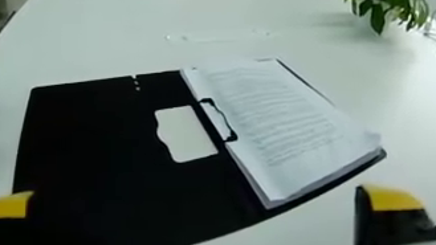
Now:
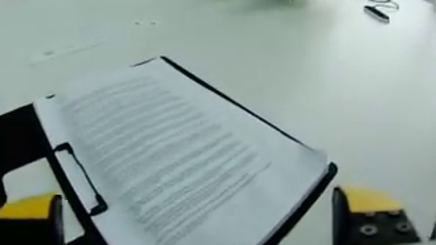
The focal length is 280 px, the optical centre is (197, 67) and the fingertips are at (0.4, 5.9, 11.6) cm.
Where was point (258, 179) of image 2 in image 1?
[335, 141]
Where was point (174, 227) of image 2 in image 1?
[280, 154]
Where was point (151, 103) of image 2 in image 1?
[270, 86]
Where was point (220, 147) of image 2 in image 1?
[314, 119]
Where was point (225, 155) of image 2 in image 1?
[317, 124]
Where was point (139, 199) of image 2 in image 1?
[260, 136]
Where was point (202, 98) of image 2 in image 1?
[304, 90]
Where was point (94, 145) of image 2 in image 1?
[230, 102]
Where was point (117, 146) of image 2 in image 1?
[247, 105]
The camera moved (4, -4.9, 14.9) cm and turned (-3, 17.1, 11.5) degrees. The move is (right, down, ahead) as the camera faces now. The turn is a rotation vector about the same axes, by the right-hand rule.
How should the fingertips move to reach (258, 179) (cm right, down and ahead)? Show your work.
Same point in image 1: (335, 141)
Lens distortion: noticeable, but triangulation still works here
Corrected for the turn = (335, 141) rotated by (3, -17.1, -11.5) degrees = (251, 101)
Disparity in y = 101 − 179 = -78 px
Pixels from centre = 101 − 67 = 34 px
Depth = (focal length × move down − pixels from centre × move ahead) / disparity = (280 × (-4.9) − 34 × 14.9) / (-78) = (-1372 − 506.6) / (-78) = -1878.6 / (-78) = 24.1 cm
Right of the camera ≈ 5.6 cm
Down from the camera ≈ 10.4 cm
Offset = (right, down, depth) − fingertips = (5.6, 10.4, 24.1) − (0.4, 5.9, 11.6) = (5.2, 4.5, 12.5) cm
Between the fingers? no
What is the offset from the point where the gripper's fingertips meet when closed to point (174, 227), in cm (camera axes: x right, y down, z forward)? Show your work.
Same point in image 1: (280, 154)
Lens distortion: too large to triangulate
Depth by eye ≈ 19.7 cm
Right of the camera ≈ -1.9 cm
Down from the camera ≈ 12.8 cm
Offset = (right, down, depth) − fingertips = (-1.9, 12.8, 19.7) − (0.4, 5.9, 11.6) = (-2.3, 6.9, 8.1) cm
Between the fingers? no
